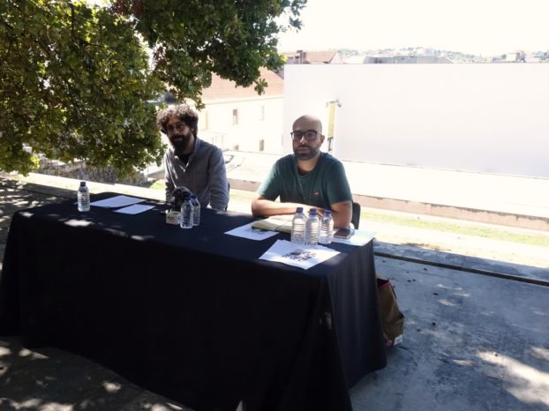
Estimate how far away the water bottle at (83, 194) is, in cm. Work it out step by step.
Edge pixels: (83, 180), (83, 212)
Real span ≈ 18.0 cm
Span in the image = 212 - 180 = 32 px
Focal length ≈ 490 px
Distance = focal length * real span / span in the image = 490 * 18.0 / 32 = 275.6 cm
